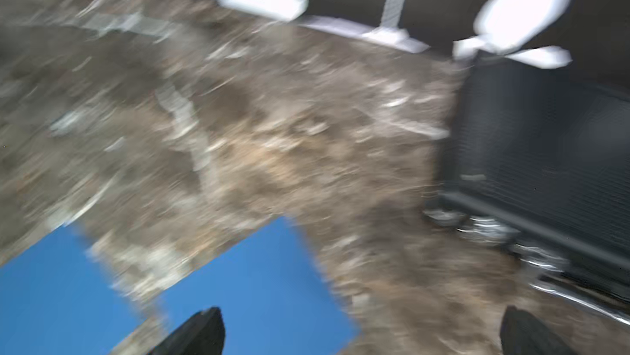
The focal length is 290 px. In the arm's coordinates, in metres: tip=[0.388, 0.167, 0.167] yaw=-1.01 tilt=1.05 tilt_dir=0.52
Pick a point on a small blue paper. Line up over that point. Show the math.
Small blue paper: at (288, 327)
Spot straight below the gripper: (345, 345)
Error right in the picture ≈ -0.045 m
Error up in the picture ≈ 0.011 m
Picture right, in the arm's axes = (cos(yaw), sin(yaw)) = (cos(-1.01), sin(-1.01)) = (0.532, -0.847)
Picture up, in the arm's axes = (-sin(yaw), cos(yaw)) = (0.847, 0.532)
Move = error right × picture right + error up × picture up = -0.045 × (0.532, -0.847) + 0.011 × (0.847, 0.532) = (-0.015, 0.044) m
Goal = tip + move = (0.388, 0.167) + (-0.015, 0.044) = (0.373, 0.211) m
Length of the move = √((-0.015)² + 0.044²) = 0.046 m
Already lined up (within 0.02 m)? 0.046 ≥ 0.02, so no
